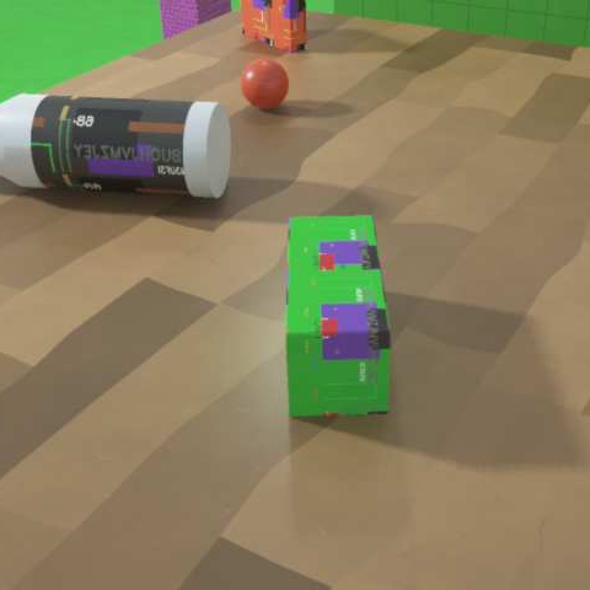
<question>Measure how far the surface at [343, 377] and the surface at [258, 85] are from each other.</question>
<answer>approximately 15.2in</answer>
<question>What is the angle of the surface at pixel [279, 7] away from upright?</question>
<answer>approximately 0°</answer>
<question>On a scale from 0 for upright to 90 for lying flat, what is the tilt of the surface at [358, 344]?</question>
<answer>approximately 0°</answer>
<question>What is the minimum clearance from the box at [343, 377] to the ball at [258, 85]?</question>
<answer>approximately 10.7in</answer>
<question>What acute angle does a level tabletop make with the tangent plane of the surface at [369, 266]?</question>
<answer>approximately 0°</answer>
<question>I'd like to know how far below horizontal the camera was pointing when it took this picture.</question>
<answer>approximately 32°</answer>
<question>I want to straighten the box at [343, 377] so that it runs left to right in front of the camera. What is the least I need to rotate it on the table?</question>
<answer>approximately 90°</answer>
